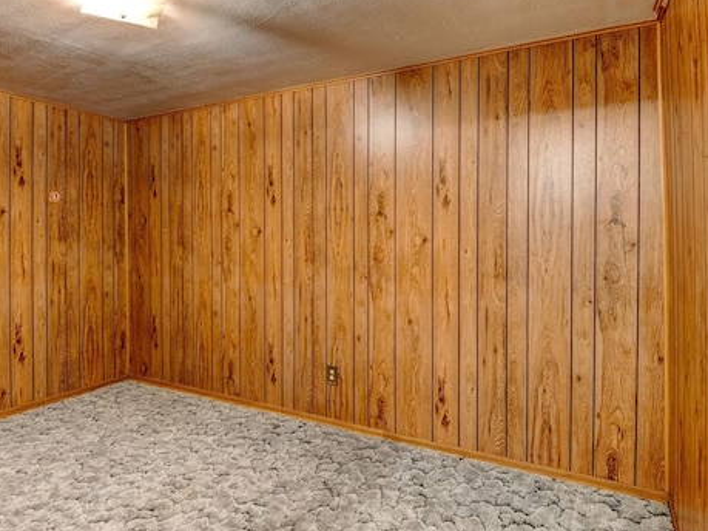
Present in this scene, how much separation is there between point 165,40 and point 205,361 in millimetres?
2363

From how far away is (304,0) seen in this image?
2.17m

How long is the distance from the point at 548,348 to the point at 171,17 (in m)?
2.45

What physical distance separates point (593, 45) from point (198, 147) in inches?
108

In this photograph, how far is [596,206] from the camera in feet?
8.50

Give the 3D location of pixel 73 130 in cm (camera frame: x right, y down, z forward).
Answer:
(-220, -106, 391)

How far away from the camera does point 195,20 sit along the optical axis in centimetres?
234

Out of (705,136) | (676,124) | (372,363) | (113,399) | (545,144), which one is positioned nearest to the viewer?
(705,136)

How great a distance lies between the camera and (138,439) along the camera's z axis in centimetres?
311

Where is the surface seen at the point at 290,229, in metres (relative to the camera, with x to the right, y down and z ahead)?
(-0.44, -0.25, 3.53)

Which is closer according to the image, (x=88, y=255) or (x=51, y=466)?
(x=51, y=466)

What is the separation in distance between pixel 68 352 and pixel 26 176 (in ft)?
4.51

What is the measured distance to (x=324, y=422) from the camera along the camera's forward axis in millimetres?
3405

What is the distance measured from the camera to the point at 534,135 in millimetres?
2720

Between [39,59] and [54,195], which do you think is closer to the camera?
[39,59]

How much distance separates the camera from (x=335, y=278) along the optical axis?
133 inches

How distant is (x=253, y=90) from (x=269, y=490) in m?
2.54

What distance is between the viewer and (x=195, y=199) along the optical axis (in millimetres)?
3974

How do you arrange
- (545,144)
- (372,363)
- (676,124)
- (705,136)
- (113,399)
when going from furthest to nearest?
(113,399) → (372,363) → (545,144) → (676,124) → (705,136)

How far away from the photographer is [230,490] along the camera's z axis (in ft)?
8.21

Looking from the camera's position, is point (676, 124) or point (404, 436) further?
point (404, 436)

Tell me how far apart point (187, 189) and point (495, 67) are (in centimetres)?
246

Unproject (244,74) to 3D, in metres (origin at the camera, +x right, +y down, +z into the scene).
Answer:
(-0.68, -1.18, 3.16)
